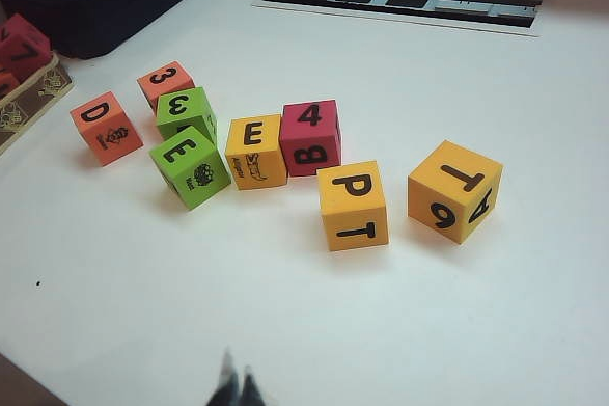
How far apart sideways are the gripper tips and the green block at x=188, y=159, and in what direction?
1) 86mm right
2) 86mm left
2
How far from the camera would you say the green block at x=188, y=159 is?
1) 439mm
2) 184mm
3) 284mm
1
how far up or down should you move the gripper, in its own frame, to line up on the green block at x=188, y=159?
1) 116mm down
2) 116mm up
1
